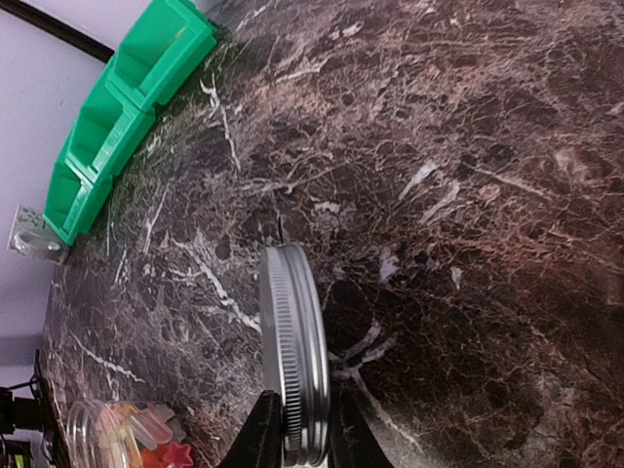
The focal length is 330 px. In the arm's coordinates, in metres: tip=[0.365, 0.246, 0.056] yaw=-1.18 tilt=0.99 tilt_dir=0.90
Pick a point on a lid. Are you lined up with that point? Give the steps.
Lid: pixel (293, 331)
Spot straight below the gripper: (370, 390)
Error right in the picture ≈ 0.010 m (measured parallel to the ground, though from here the point appears left of the landing spot)
Error up in the picture ≈ 0.022 m
Picture right, in the arm's axes = (cos(yaw), sin(yaw)) = (cos(-1.18), sin(-1.18)) = (0.381, -0.925)
Picture up, in the arm's axes = (-sin(yaw), cos(yaw)) = (0.925, 0.381)
Move = error right × picture right + error up × picture up = 0.010 × (0.381, -0.925) + 0.022 × (0.925, 0.381) = (0.024, -0.001) m
Goal = tip + move = (0.365, 0.246) + (0.024, -0.001) = (0.389, 0.245) m
Length of the move = √(0.024² + (-0.001)²) = 0.024 m
Lined up (within 0.02 m)? 0.024 ≥ 0.02, so no
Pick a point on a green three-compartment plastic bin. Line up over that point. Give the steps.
Green three-compartment plastic bin: pixel (166, 67)
Spot straight below the gripper: (370, 390)
Error right in the picture ≈ -0.190 m
Error up in the picture ≈ 0.299 m
Picture right, in the arm's axes = (cos(yaw), sin(yaw)) = (cos(-1.18), sin(-1.18)) = (0.381, -0.925)
Picture up, in the arm's axes = (-sin(yaw), cos(yaw)) = (0.925, 0.381)
Move = error right × picture right + error up × picture up = -0.190 × (0.381, -0.925) + 0.299 × (0.925, 0.381) = (0.204, 0.290) m
Goal = tip + move = (0.365, 0.246) + (0.204, 0.290) = (0.569, 0.536) m
Length of the move = √(0.204² + 0.290²) = 0.355 m
Already lined up (within 0.02 m)? 0.355 ≥ 0.02, so no
